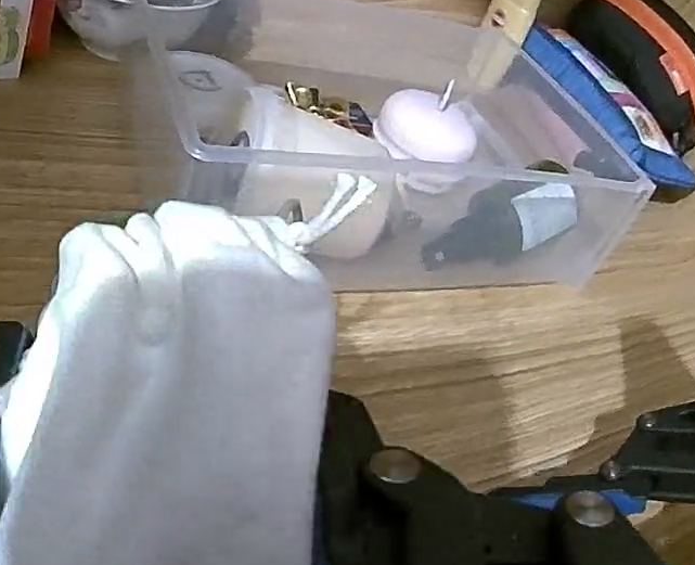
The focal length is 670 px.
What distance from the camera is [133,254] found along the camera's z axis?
0.091 m

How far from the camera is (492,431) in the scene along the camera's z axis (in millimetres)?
272

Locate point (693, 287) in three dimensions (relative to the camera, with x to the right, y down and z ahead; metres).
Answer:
(0.259, 0.014, 0.446)

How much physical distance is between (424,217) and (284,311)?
0.182 m

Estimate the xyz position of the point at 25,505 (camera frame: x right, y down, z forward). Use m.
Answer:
(-0.036, 0.028, 0.070)

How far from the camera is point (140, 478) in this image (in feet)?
0.252

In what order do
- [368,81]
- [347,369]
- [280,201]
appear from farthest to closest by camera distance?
[368,81]
[347,369]
[280,201]

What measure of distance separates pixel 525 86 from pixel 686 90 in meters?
0.176

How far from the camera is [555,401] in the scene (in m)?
0.299

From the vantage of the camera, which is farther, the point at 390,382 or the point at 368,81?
the point at 368,81

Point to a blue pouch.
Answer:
[608, 111]

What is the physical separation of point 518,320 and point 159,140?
19.7 cm

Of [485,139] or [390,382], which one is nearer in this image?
[390,382]

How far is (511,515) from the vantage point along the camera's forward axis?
0.287 feet

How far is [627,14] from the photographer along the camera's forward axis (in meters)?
0.491

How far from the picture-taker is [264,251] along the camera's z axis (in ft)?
0.342

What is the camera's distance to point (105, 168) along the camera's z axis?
284 mm

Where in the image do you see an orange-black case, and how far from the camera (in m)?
[651,46], 0.475 m

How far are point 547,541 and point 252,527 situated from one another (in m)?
0.040

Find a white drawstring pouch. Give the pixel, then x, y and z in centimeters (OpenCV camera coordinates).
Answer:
(157, 490), at (-2.2, 2.6, 7.7)
